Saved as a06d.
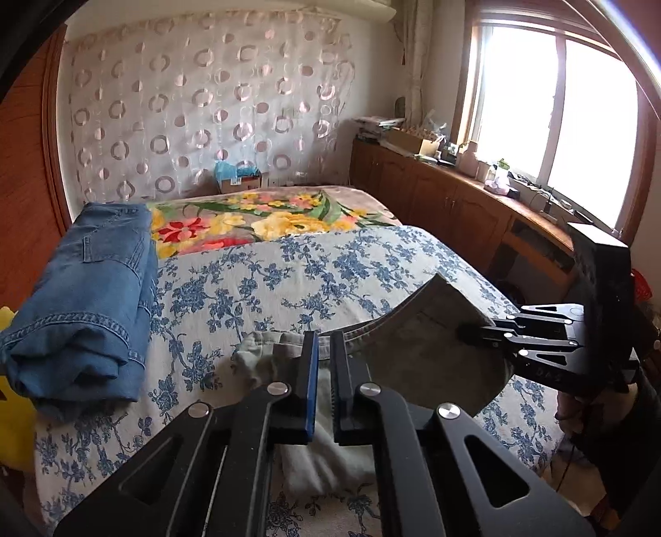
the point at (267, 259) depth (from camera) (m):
0.352
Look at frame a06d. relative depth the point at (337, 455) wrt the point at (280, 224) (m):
-0.860
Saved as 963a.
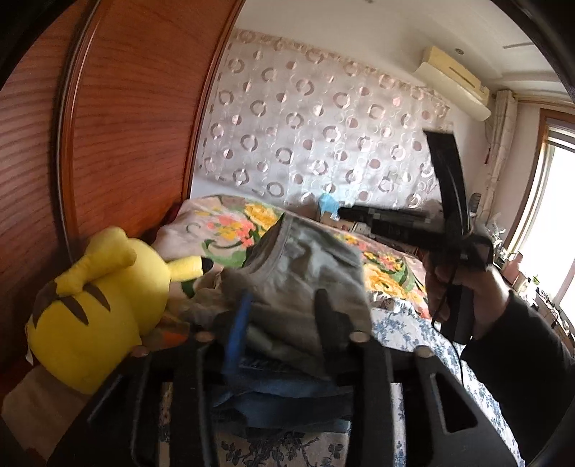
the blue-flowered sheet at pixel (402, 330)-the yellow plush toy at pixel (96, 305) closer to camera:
yellow plush toy
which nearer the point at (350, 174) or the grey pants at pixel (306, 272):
grey pants at pixel (306, 272)
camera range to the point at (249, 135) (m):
1.676
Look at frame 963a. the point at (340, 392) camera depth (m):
0.131
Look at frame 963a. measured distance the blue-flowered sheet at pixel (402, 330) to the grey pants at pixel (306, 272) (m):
0.239
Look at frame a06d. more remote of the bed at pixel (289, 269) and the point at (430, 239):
point at (430, 239)
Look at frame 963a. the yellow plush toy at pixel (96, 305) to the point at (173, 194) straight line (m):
0.711
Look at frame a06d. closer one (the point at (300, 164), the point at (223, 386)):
point at (223, 386)
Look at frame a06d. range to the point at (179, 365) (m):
0.204
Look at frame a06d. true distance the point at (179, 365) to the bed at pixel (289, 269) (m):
0.190
